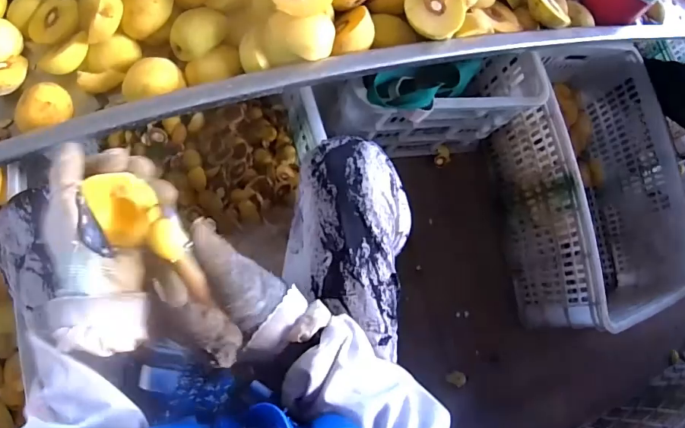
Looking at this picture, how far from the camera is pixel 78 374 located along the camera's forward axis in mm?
261

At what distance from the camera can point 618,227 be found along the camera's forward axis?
98.1 cm

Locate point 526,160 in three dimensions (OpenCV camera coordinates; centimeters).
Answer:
(36.2, -10.0, 85.3)

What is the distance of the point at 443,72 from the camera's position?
650 millimetres

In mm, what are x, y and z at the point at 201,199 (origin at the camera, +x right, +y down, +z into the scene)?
(-204, -21, 656)

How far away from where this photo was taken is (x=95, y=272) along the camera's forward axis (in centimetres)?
28.0

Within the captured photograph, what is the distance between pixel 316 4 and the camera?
411 mm

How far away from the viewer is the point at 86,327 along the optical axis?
27.4 cm

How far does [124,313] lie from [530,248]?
83.1cm

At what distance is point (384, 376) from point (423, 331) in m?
0.530

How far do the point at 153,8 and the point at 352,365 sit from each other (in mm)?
390

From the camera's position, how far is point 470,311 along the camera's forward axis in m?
0.893

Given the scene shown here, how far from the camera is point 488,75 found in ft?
2.871

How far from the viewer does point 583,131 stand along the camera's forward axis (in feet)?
3.277

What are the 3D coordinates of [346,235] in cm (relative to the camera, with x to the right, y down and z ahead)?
(0.4, 2.0, 43.7)
